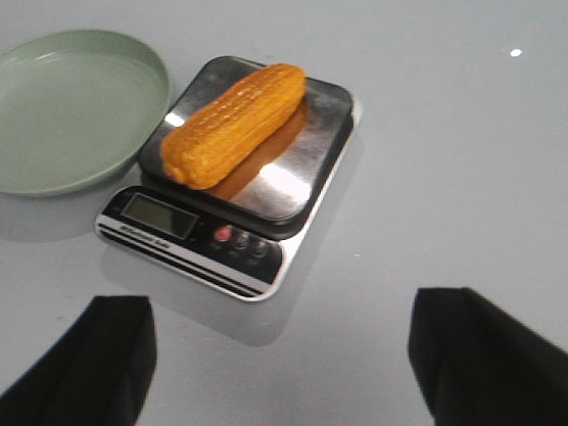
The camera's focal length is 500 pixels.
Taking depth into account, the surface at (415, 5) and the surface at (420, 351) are 49 centimetres apart.
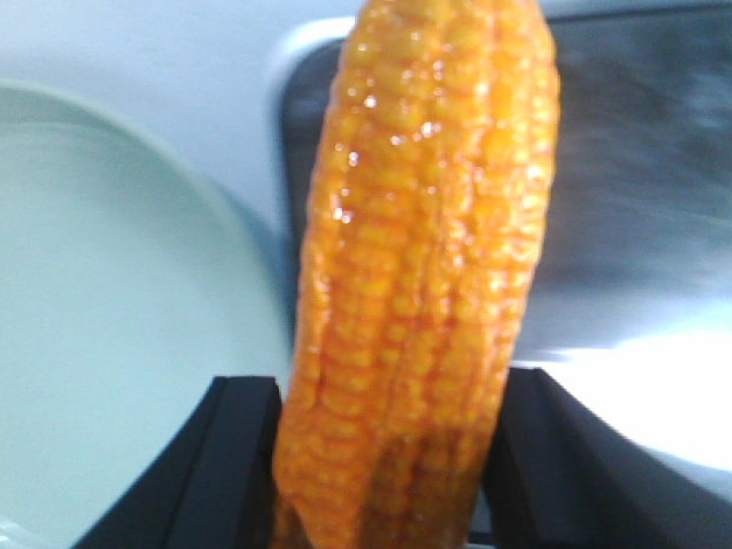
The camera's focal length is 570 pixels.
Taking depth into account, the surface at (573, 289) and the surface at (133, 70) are 16 centimetres apart.
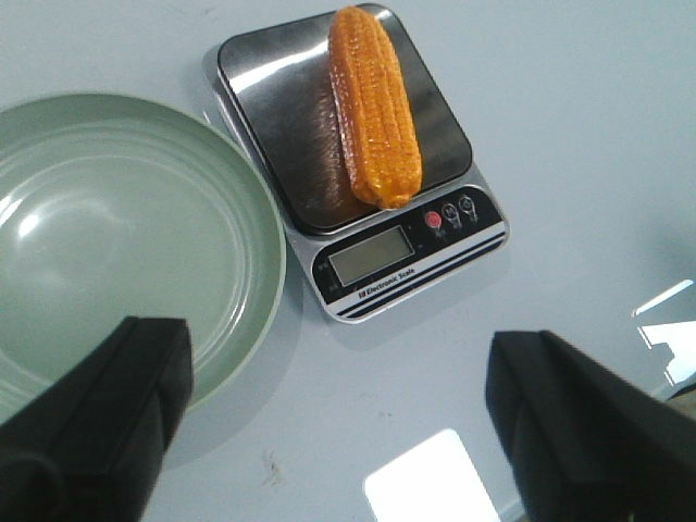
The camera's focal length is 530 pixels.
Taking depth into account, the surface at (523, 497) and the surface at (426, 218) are 27 centimetres apart.
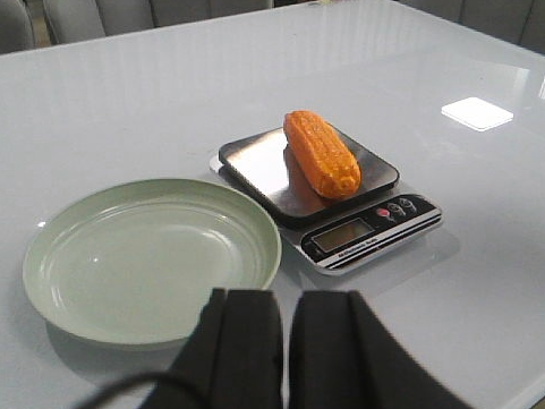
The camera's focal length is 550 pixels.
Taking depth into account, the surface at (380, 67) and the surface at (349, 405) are 80 centimetres apart.
